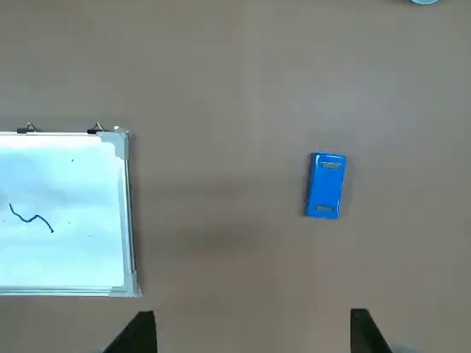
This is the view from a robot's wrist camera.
What's the end-to-end length of the blue eraser at (326, 186)? A rough figure will do. Spell it out.

One hundred eight millimetres

Before I do anything, I need to know how wide the blue eraser at (326, 186) is. A rough figure will do. Spell it out.

Fifty-nine millimetres

